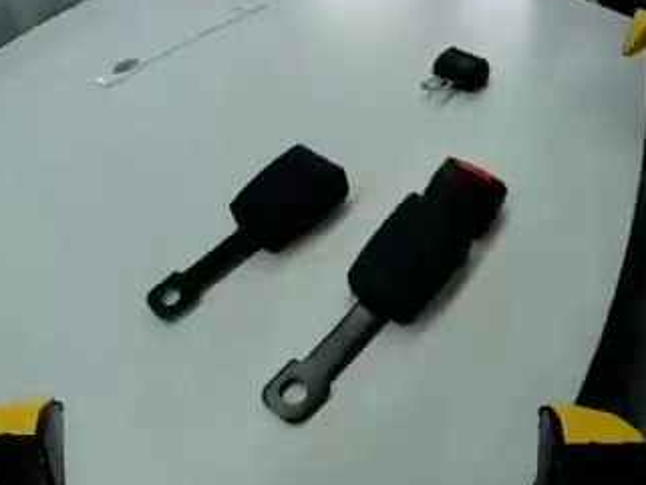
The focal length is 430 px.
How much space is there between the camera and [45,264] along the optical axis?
290mm

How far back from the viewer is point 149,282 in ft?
0.91

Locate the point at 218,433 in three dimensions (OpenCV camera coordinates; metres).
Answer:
(-0.056, 0.106, 0.213)

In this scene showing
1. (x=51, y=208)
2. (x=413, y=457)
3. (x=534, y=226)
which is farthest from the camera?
(x=51, y=208)

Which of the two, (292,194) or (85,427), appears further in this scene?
(292,194)

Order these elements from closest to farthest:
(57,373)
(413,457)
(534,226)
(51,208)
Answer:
1. (413,457)
2. (57,373)
3. (534,226)
4. (51,208)

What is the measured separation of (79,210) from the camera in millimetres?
327

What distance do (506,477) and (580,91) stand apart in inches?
16.14

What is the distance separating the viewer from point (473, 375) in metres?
0.23

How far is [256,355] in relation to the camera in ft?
0.80

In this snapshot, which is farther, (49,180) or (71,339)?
(49,180)

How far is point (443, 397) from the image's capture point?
0.22 m

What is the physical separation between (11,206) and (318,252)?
0.31 metres

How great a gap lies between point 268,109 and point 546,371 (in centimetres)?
32.9

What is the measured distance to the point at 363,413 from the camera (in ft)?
0.71

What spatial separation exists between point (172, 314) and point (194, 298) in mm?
18

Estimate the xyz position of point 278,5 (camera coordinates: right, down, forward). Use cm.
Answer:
(-6.6, -37.0, 59.1)

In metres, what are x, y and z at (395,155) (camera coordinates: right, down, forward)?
(0.060, -0.071, 0.344)

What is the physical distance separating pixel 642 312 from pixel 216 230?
31.8 cm

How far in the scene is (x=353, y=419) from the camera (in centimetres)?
21.6

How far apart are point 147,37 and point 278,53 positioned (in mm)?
248

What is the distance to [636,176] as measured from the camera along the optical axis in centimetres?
31.3

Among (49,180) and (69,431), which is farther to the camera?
(49,180)
